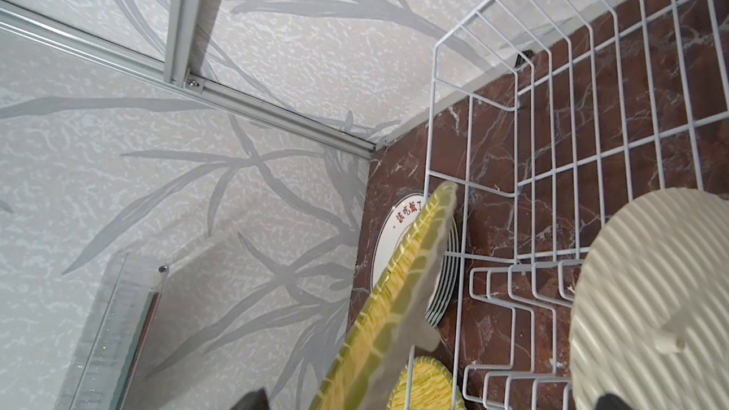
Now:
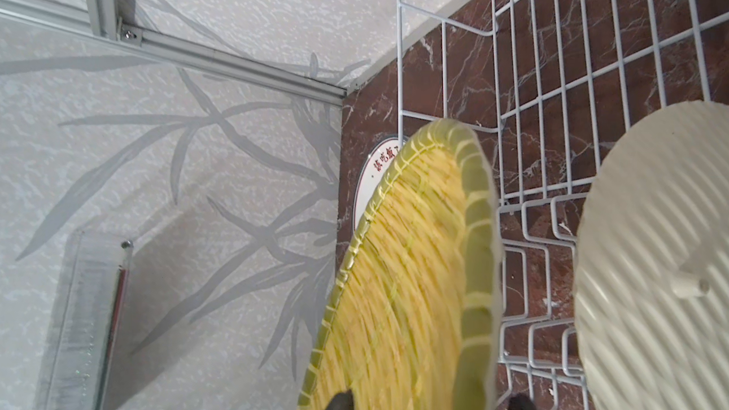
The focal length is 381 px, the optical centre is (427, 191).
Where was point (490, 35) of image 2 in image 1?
[512, 111]
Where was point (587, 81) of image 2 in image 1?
[596, 160]
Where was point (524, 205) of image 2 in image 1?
[535, 266]
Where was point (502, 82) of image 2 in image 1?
[520, 152]
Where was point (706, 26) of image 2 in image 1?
[699, 123]
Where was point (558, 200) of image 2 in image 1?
[565, 264]
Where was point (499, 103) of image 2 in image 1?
[517, 171]
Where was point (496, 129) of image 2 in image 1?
[512, 194]
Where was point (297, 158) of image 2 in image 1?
[323, 204]
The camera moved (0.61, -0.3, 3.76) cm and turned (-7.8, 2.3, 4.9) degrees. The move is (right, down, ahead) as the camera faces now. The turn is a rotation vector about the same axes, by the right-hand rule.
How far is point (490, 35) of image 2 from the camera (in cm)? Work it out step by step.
Same point in image 1: (512, 111)
Lens distortion: small, but non-square pixels can throw off triangulation
Depth ≈ 44.9 cm
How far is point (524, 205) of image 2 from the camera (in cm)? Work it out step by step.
Same point in image 1: (535, 266)
Lens distortion: small
With the camera's turn undone = (535, 266) rotated by (7.8, -2.3, -4.9) degrees = (521, 204)
Disparity in x = 521 - 524 = -3 px, too small to triangulate
Depth ≈ 37.9 cm
